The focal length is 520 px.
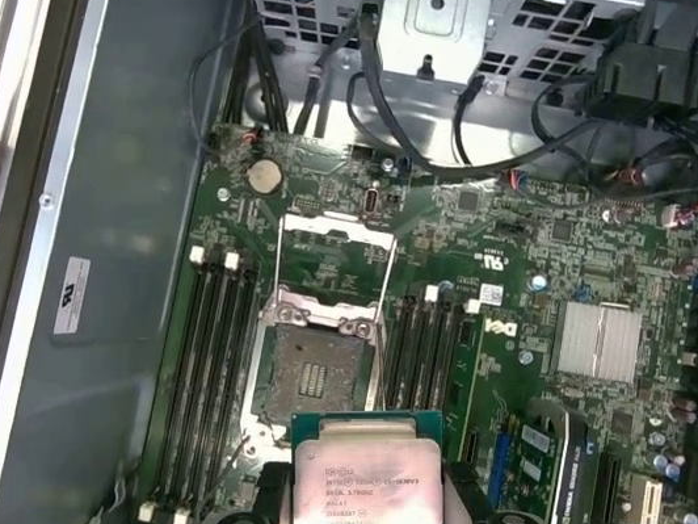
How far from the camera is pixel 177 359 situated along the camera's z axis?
0.999ft

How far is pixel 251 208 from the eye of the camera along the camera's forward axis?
1.035ft

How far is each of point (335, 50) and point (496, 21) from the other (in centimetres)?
10.0

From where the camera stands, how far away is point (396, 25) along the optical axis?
0.791 feet

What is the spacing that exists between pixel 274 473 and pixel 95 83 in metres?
0.14

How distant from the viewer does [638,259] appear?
0.31 meters

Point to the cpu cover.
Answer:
[331, 222]

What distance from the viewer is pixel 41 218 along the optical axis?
0.16 meters

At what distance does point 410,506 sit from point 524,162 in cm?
22.1

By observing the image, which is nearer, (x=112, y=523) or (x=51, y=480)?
(x=51, y=480)

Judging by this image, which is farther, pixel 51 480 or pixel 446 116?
pixel 446 116

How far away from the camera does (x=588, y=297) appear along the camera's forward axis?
308mm

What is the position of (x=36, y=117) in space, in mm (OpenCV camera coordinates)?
(-101, -47, 166)

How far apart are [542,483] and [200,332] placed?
0.656 ft

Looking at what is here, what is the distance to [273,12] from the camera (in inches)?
12.07

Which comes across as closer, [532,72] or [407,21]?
[407,21]

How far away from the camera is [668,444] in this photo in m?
0.30

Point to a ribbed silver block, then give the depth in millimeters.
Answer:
(600, 340), 295 millimeters

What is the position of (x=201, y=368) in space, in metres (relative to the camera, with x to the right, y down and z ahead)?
(-0.087, 0.063, 0.303)
